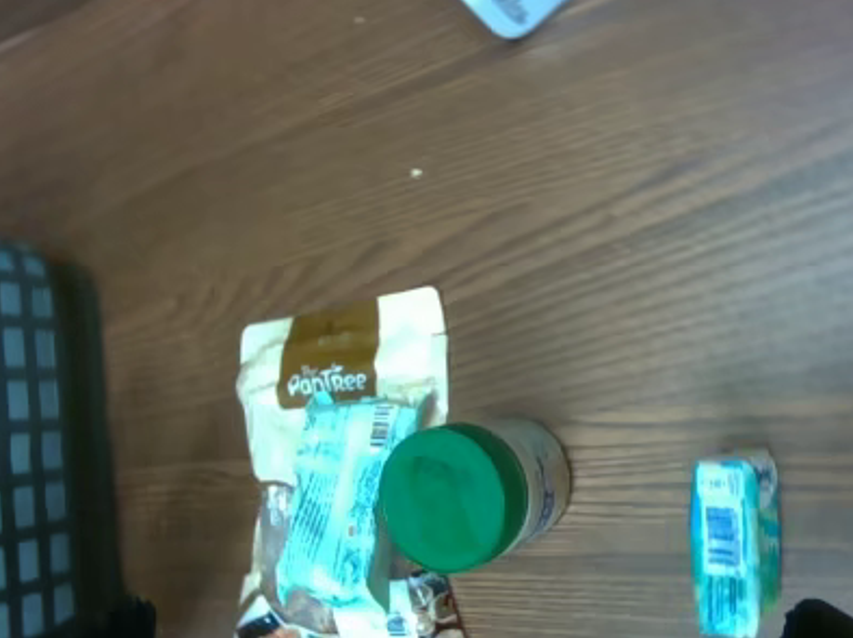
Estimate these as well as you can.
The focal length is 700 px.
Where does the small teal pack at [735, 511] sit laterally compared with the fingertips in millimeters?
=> 102 millimeters right
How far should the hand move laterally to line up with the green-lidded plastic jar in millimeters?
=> 6 millimeters left
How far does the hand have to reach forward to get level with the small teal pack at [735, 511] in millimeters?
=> 168 millimeters
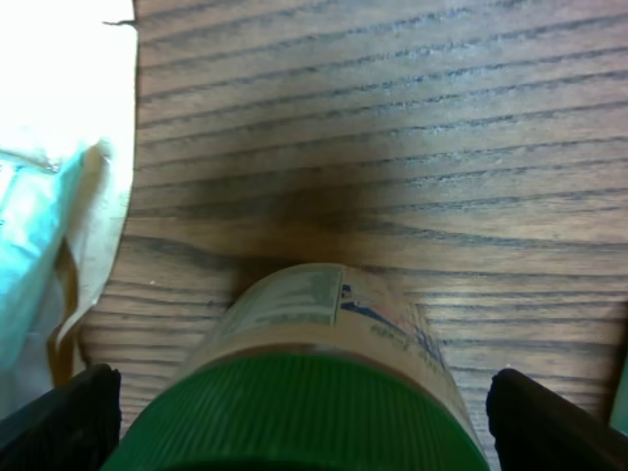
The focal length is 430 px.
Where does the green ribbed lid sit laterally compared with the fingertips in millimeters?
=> 2 millimeters left
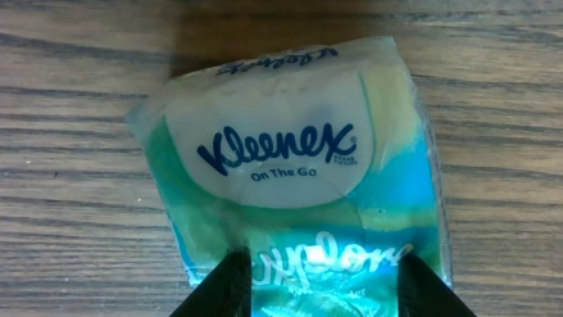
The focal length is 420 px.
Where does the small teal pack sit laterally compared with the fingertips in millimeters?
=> 9 millimeters left
